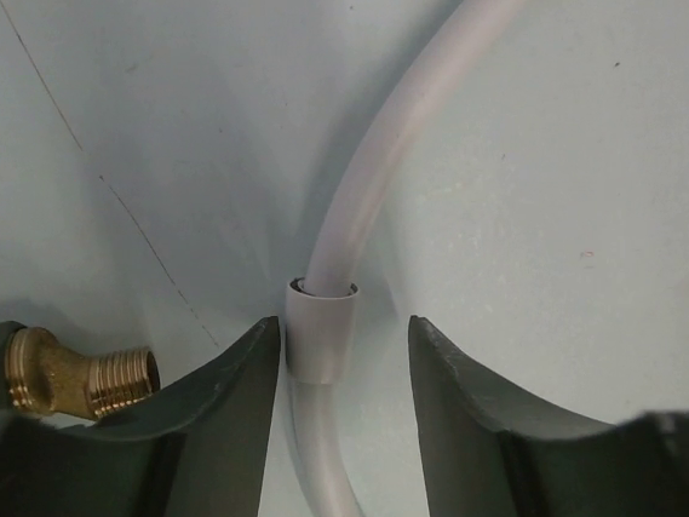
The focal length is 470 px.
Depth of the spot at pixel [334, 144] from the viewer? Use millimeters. 151 mm.
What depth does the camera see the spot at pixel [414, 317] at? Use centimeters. 14.5 cm.
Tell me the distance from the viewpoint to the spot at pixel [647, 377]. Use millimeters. 190 mm.
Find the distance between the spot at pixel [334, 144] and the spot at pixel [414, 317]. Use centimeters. 6.0 cm.
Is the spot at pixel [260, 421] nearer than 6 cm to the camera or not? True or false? False.
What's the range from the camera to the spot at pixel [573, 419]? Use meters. 0.074 m.
